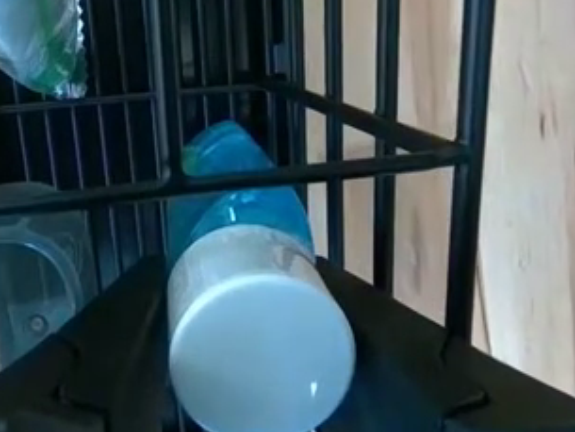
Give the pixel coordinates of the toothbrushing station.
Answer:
(400, 127)

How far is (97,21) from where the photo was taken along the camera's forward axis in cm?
14.9

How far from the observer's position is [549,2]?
180 mm

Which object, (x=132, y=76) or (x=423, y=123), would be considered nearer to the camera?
(x=132, y=76)

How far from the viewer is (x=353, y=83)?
174mm

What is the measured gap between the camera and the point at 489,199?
19.4 centimetres

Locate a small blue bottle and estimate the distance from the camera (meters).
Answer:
(246,314), 0.073 meters

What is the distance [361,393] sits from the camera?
8.1 cm

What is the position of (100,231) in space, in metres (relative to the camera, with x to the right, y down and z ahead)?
(-0.051, 0.004, 0.161)

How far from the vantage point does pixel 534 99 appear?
7.37 inches

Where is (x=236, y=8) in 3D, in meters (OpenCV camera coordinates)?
(-0.013, -0.053, 0.155)

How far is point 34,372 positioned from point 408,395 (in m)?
0.040

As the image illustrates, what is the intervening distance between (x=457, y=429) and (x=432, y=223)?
0.135 meters

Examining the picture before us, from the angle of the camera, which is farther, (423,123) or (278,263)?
(423,123)

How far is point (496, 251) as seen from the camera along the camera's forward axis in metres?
0.200

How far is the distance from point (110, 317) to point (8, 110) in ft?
0.315

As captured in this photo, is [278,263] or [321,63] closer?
[278,263]

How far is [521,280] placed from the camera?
0.671 ft

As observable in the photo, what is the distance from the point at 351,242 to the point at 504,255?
1.90 inches
